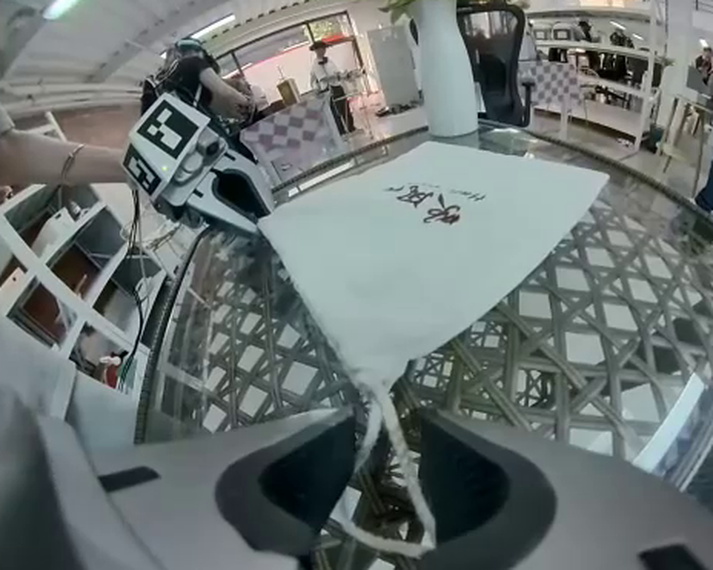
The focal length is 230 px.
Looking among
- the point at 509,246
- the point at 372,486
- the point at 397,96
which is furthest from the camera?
the point at 397,96

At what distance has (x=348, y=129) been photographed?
3570 mm

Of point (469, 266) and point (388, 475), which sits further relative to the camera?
point (469, 266)

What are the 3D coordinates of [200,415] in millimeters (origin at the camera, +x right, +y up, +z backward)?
(-138, -109, -168)

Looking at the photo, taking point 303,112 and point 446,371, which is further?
point 303,112

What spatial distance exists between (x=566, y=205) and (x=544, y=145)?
0.594 feet

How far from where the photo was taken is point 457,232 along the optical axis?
185 millimetres

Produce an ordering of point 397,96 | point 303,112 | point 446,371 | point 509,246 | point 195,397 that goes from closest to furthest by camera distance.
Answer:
point 446,371 < point 509,246 < point 195,397 < point 303,112 < point 397,96

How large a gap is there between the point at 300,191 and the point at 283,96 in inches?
77.67

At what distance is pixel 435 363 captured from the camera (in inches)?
5.17

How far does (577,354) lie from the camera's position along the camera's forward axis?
0.319 ft

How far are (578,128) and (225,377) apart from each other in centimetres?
362.8

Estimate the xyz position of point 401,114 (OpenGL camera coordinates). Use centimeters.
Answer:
(80.0, 341.4, -399.6)

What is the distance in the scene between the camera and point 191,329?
0.814 feet

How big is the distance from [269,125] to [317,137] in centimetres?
31.9

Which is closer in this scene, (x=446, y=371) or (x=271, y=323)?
(x=446, y=371)

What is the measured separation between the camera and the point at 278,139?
136.5 cm

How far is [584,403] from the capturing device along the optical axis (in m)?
0.080

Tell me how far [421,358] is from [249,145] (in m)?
1.699

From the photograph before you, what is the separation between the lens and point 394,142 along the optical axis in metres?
0.416

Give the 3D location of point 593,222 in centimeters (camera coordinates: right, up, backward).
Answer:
(21.8, 6.3, -14.7)

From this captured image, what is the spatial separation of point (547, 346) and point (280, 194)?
441 millimetres

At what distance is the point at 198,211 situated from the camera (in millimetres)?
238
